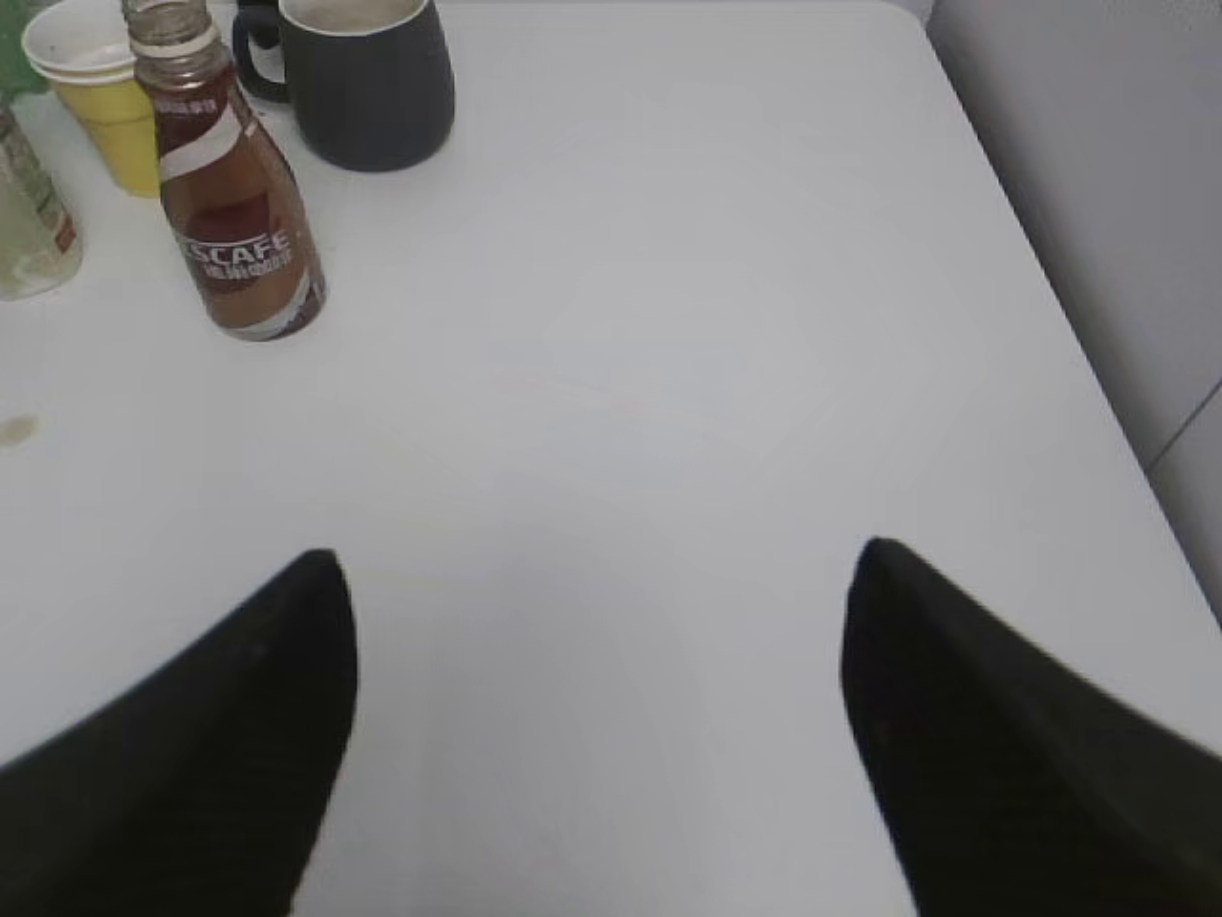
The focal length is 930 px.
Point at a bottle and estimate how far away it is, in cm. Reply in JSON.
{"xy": [231, 199], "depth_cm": 38.0}
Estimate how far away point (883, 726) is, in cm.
10.9
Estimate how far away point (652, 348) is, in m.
0.447
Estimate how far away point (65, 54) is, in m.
0.474
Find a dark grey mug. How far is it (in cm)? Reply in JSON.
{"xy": [367, 85], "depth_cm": 48.0}
